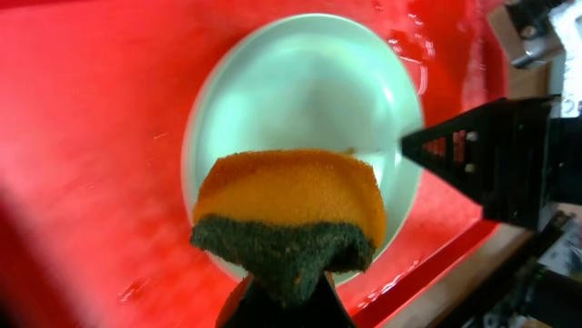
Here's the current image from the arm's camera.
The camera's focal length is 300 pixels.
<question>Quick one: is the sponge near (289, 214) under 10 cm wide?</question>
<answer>Yes.</answer>
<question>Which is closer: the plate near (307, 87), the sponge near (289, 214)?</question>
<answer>sponge</answer>
